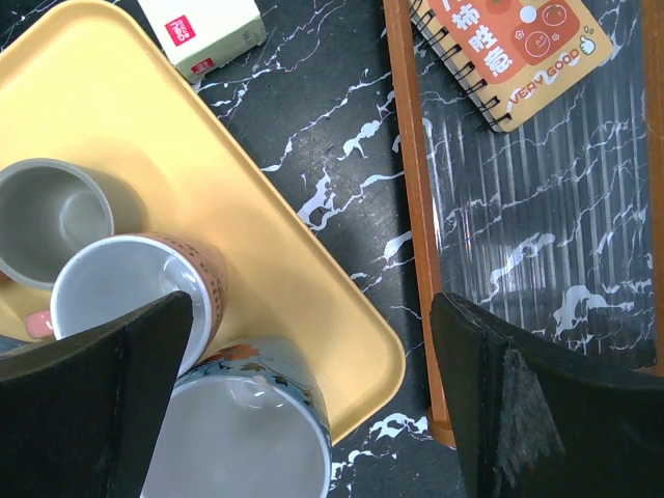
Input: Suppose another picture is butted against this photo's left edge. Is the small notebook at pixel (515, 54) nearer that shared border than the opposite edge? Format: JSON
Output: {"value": "no"}
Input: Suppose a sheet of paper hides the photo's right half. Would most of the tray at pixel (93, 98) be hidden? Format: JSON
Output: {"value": "no"}
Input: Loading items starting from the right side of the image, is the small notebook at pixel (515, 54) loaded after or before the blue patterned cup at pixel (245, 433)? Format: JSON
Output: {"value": "before"}
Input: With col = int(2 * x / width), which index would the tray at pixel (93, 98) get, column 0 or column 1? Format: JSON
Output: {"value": "column 0"}
